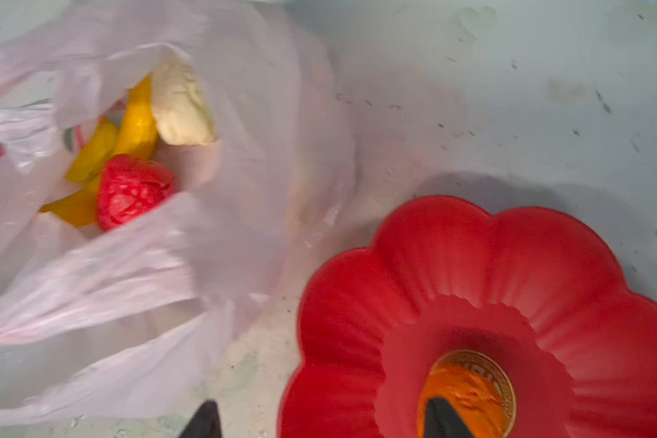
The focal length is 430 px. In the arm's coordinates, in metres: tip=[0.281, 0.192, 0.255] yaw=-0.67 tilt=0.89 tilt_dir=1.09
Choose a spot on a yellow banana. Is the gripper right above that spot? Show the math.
Yellow banana: pixel (136, 122)
Where the gripper would land: (385, 381)
Gap right in the image: about -0.216 m
Gap up in the image: about 0.204 m
Image right, in the arm's axes = (cos(yaw), sin(yaw)) = (cos(-0.67), sin(-0.67)) = (0.784, -0.621)
Image up, in the arm's axes = (-sin(yaw), cos(yaw)) = (0.621, 0.784)
Move = gap right * image right + gap up * image up = -0.216 * (0.784, -0.621) + 0.204 * (0.621, 0.784) = (-0.043, 0.294) m
Goal = tip + move = (0.281, 0.192) + (-0.043, 0.294) = (0.238, 0.486) m
Length of the move = sqrt((-0.043)^2 + 0.294^2) = 0.297 m
Lined up (within 0.02 m)? 0.297 >= 0.02, so no
